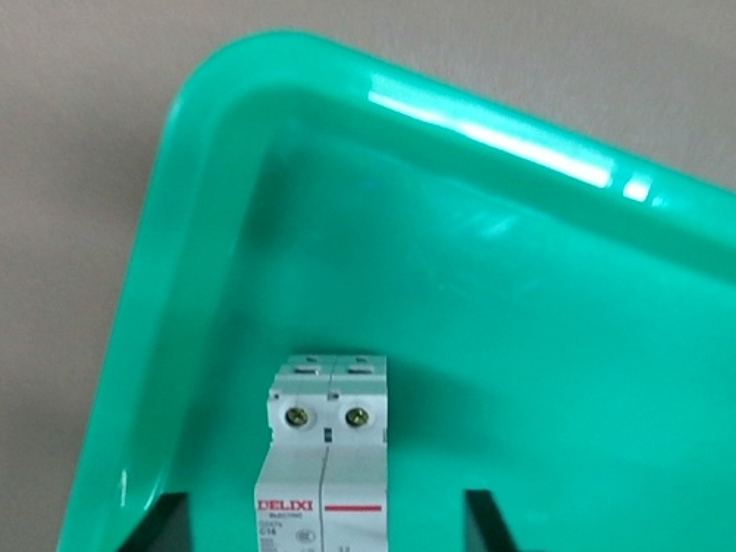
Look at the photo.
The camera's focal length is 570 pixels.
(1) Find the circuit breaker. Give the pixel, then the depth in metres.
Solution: <325, 514>, 0.145 meters
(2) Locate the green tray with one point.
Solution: <229, 171>
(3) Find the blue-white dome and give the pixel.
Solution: No blue-white dome visible
